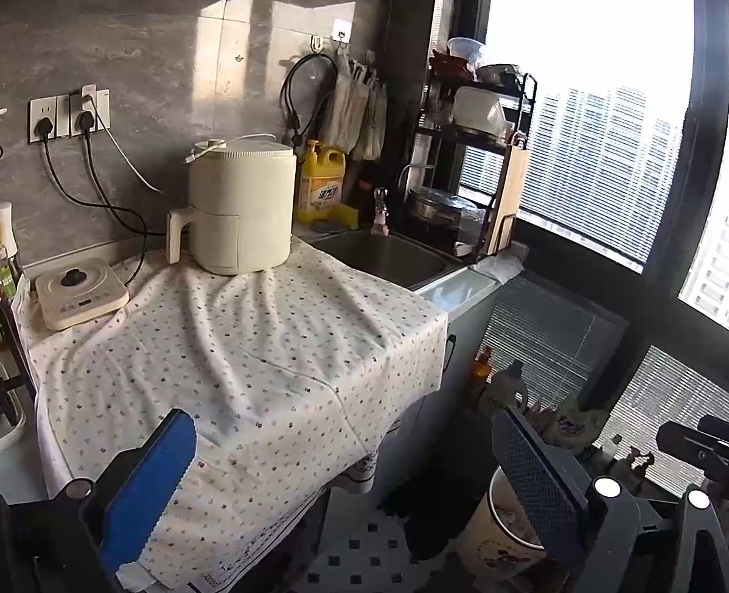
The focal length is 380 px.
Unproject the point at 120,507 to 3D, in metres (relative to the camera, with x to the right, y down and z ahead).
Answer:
(-0.054, 0.047, 0.061)

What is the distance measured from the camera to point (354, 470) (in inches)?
25.33

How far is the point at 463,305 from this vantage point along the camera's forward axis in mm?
794

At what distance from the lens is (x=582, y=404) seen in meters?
1.085

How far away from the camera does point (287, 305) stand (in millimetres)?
664

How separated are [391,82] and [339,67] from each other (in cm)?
21.1

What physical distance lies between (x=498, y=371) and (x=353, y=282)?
781 mm

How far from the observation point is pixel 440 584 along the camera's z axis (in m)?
0.977

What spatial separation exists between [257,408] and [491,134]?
0.892 meters

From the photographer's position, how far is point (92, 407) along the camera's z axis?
14.56 inches

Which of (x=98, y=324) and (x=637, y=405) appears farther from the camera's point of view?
(x=637, y=405)

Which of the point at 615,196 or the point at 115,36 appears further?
the point at 615,196

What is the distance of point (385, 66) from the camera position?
41.73 inches

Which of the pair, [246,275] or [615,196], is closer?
[246,275]

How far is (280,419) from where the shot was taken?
0.436 meters

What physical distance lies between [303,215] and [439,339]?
54.9 centimetres

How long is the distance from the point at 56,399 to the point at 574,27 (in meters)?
1.522

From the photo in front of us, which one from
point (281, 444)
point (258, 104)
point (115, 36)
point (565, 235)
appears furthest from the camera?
point (565, 235)

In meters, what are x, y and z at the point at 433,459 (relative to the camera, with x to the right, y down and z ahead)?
(0.290, 0.664, 1.412)

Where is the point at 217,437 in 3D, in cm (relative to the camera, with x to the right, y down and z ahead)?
(-16.7, 16.2, 38.5)

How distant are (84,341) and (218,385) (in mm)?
254

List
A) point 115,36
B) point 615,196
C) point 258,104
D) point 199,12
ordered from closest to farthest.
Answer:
point 115,36
point 199,12
point 258,104
point 615,196

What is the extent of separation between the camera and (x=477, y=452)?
1269 millimetres
